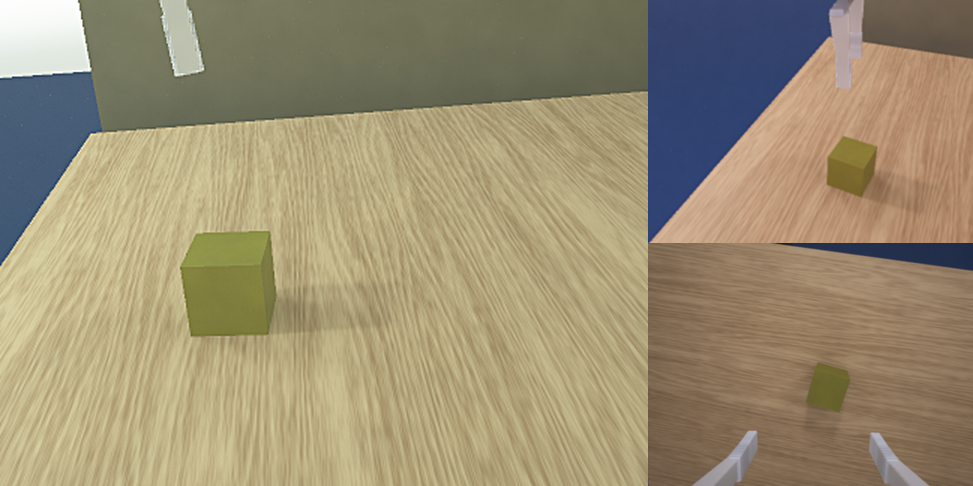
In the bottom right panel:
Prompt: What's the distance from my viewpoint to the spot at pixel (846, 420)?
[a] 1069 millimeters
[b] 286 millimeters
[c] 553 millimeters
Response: [b]

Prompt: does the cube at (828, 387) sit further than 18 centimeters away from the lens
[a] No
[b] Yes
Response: [b]

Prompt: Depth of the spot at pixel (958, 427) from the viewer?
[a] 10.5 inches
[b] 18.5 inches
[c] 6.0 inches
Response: [a]

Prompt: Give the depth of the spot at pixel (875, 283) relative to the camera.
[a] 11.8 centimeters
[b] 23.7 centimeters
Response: [b]

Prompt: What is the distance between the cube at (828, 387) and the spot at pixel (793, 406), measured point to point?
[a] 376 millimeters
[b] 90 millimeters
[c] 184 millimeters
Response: [b]

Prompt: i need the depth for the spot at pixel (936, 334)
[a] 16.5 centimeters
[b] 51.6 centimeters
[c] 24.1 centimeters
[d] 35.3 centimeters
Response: [c]

